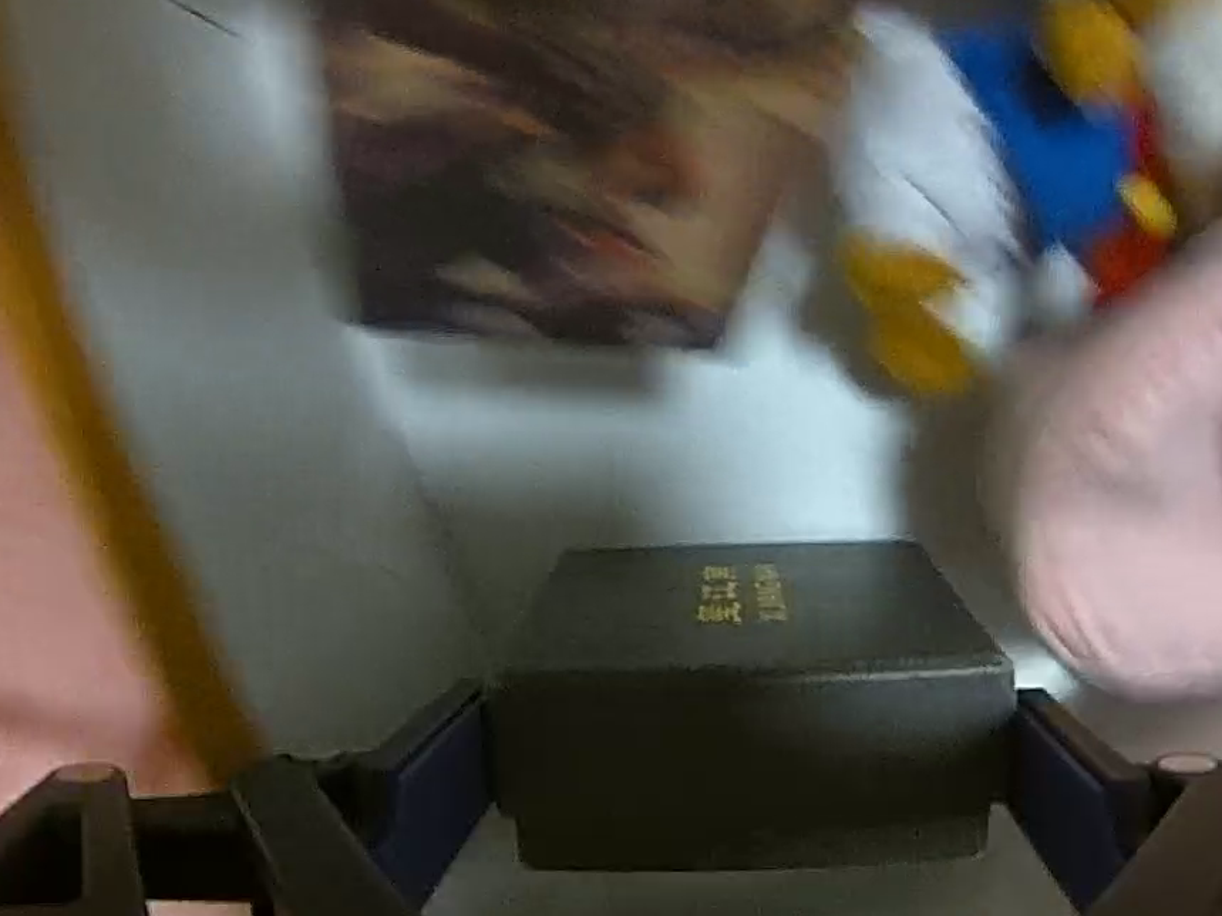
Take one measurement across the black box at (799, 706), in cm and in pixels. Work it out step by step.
Physical span ≈ 6.3 cm
Edges: (484, 715), (1016, 701)
Span in pixels = √((1016 − 484)² + (715 − 701)²) = 532 px
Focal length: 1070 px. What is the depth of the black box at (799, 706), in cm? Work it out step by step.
Distance from the camera = focal length × physical span ÷ span in pixels = 1070 × 6.3 ÷ 532 = 12.7 cm
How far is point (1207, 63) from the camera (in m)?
0.14
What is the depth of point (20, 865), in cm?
6.9
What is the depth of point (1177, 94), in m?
0.15
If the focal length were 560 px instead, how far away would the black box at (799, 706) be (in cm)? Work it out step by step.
Distance from the camera = focal length × physical span ÷ span in pixels = 560 × 6.3 ÷ 532 = 6.6 cm
